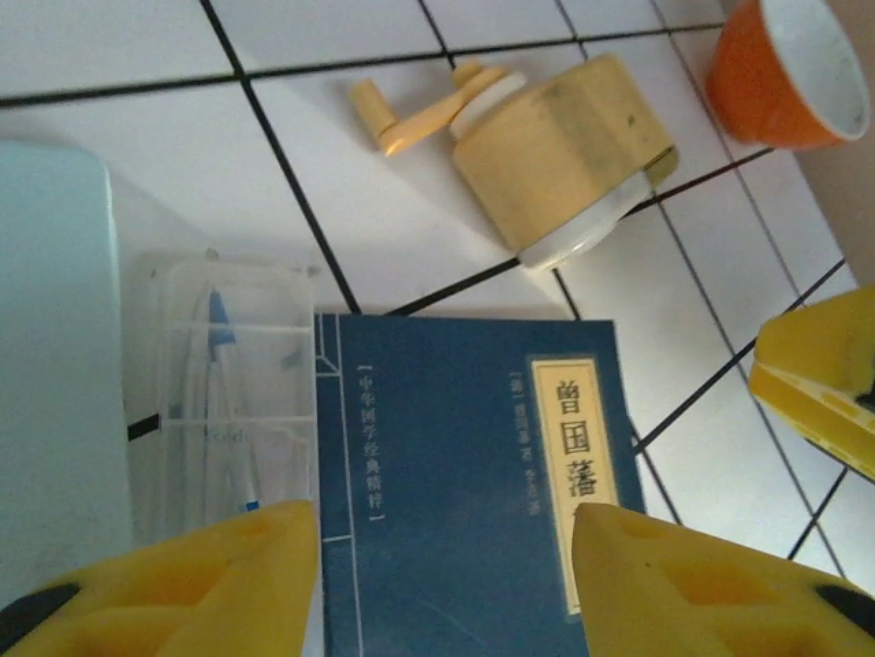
How far forward along the gripper's pointing direction does the crank sharpener near (561, 149) sit relative to the gripper's fingertips? roughly 5.5 in
left or right of the jaws: the pale blue-green pencil case near (55, 368) left
In this image, is the book near (465, 479) less than 5 in from the tips of the fingers? Answer yes or no. yes
What advance is still needed to bring the fingertips level with the pale blue-green pencil case near (55, 368)? roughly 1.6 in
For alignment with the crank sharpener near (561, 149), is a left correction of the hand required? Answer yes or no. no
How much up-down offset separates the pale blue-green pencil case near (55, 368) from the TCP's approach line in the tool frame? up: 0.3 in
